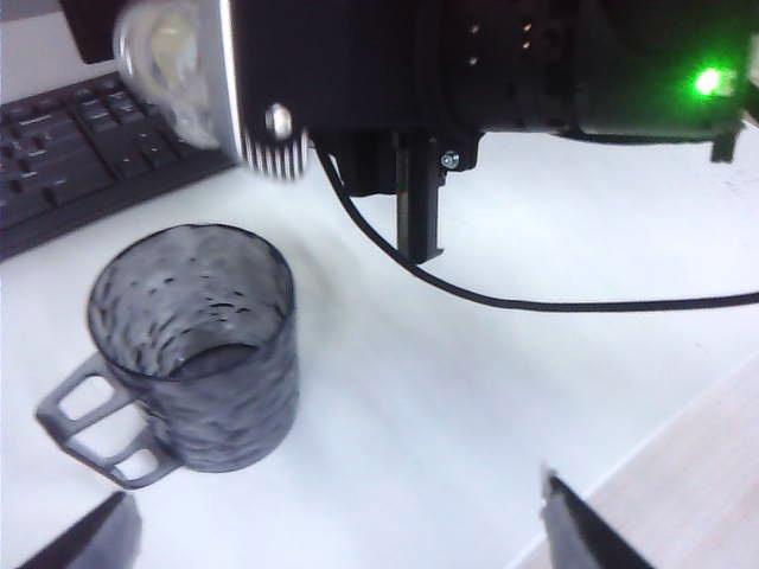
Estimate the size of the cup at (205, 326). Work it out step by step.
Real size ≈ 13.3 cm
Endpoints: (132, 489), (248, 233)
Apparent size = √((248 − 132)² + (489 − 233)²) = 281 px
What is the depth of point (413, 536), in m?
0.254
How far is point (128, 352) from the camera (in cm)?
24.4
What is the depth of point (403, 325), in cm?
32.9
